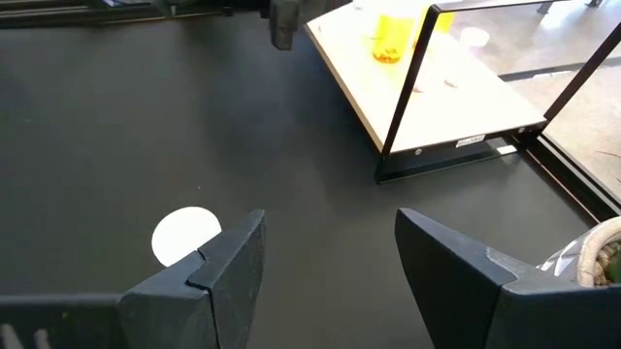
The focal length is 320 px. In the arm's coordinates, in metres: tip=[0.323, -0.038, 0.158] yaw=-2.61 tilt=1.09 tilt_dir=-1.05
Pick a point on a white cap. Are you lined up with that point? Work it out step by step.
White cap: pixel (184, 234)
Spot straight below the gripper: (318, 345)
Offset right in the image ≈ -0.121 m
Offset up in the image ≈ 0.088 m
Image right, in the arm's axes = (cos(yaw), sin(yaw)) = (cos(-2.61), sin(-2.61)) = (-0.862, -0.507)
Image up, in the arm's axes = (-sin(yaw), cos(yaw)) = (0.507, -0.862)
Move = offset right * image right + offset up * image up = -0.121 * (-0.862, -0.507) + 0.088 * (0.507, -0.862) = (0.149, -0.015) m
Target = tip + move = (0.323, -0.038) + (0.149, -0.015) = (0.472, -0.053) m
Distance to move = sqrt(0.149^2 + (-0.015)^2) = 0.150 m
Lined up (within 0.02 m)? 0.150 >= 0.02, so no
